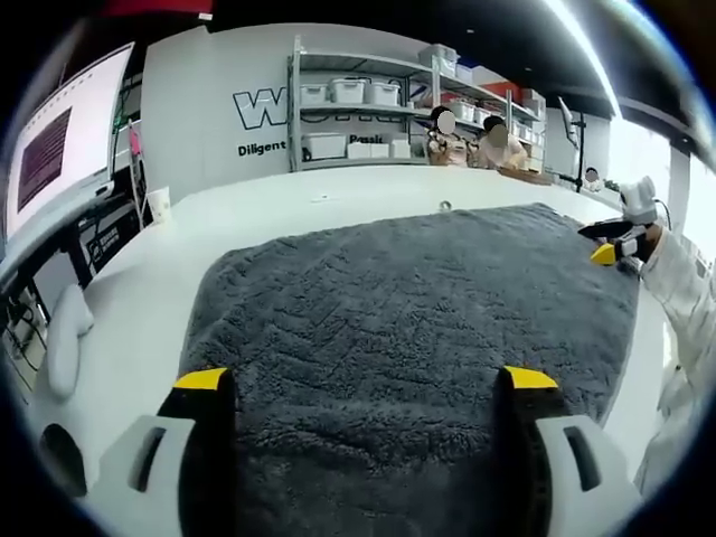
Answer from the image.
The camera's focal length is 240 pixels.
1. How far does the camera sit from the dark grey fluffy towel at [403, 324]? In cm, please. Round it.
15 cm
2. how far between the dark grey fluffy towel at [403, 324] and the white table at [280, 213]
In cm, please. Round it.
32 cm
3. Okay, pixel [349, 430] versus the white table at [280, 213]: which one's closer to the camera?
pixel [349, 430]
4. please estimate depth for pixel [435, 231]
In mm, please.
285 mm
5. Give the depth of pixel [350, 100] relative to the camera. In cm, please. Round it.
177 cm
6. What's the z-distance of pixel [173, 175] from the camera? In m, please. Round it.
1.77 m
